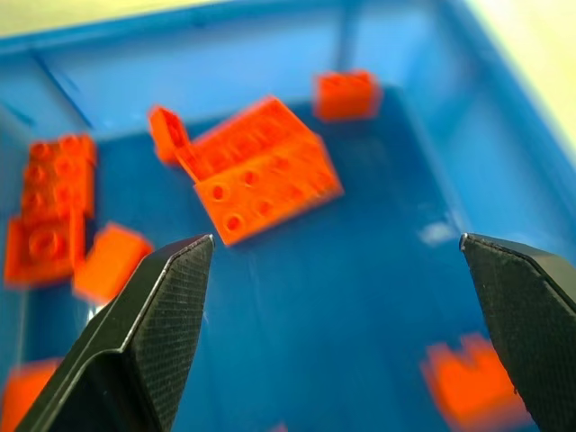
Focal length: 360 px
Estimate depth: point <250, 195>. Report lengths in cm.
15.5

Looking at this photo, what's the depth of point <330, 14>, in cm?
16.2

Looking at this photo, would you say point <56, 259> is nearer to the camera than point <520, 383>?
no

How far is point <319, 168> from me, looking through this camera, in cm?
16.3

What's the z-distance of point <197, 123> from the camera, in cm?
18.6

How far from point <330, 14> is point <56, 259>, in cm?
16.2

